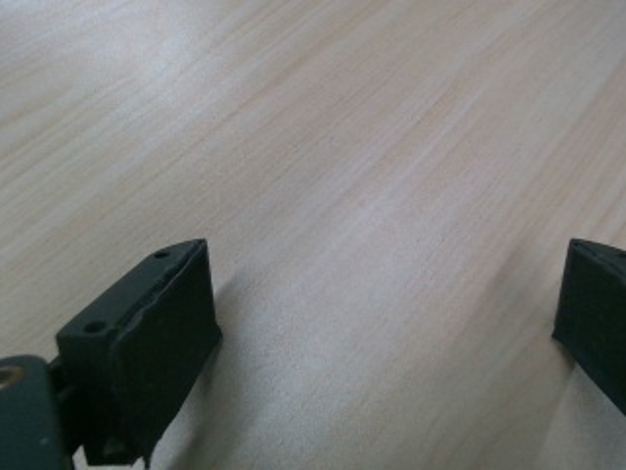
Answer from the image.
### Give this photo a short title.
Open gripper over bare wood-grain surface

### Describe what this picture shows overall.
The picture looks down at a pale surface with a wood-grain pattern running diagonally. Two dark gripper fingers reach in from the lower left and the right edge, with a gap between them. Nothing is lying on the surface in view.

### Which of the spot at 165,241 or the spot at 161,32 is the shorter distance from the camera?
spot at 165,241

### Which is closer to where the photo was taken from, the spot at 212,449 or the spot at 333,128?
spot at 212,449

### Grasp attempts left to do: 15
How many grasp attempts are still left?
There are 15 grasp attempts left.

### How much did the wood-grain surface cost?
The photo can't show what the surface cost, so I can't tell.

